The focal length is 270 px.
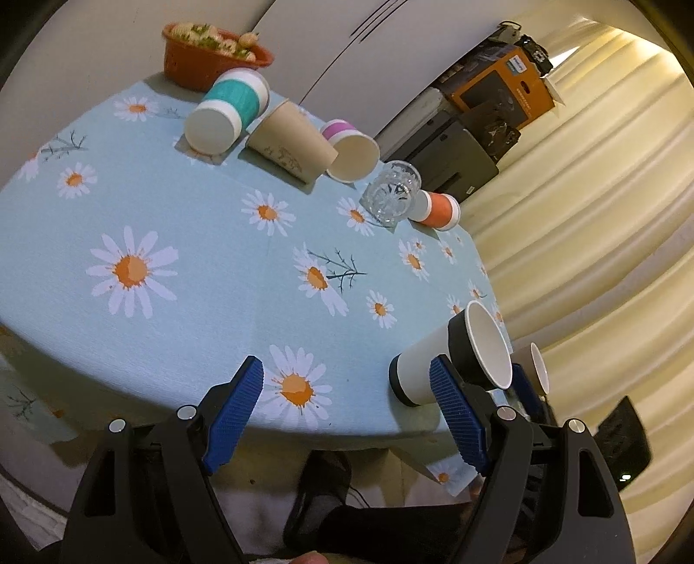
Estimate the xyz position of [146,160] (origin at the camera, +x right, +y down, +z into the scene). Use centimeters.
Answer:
(-17.3, -11.1, 16.0)

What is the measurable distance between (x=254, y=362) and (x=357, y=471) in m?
0.66

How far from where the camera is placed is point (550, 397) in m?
0.73

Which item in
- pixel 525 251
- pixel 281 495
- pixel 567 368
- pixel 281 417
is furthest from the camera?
pixel 525 251

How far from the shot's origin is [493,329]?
0.688 ft

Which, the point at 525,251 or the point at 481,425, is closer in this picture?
the point at 481,425

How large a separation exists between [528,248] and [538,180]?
0.36 meters

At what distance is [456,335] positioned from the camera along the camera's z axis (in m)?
0.18

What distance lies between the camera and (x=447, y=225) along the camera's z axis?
455 mm

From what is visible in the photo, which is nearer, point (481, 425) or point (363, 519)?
point (481, 425)

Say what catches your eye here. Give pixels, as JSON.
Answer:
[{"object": "pink band", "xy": [352, 149]}]

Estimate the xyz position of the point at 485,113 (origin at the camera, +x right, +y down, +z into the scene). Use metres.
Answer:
(0.667, -0.864, 0.965)

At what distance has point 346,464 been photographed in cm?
54.6

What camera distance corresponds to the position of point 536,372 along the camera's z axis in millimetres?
335

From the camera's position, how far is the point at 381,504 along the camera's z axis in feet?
1.85

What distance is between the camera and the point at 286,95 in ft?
4.01

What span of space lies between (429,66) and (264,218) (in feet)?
5.15

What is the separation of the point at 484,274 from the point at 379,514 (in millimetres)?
576
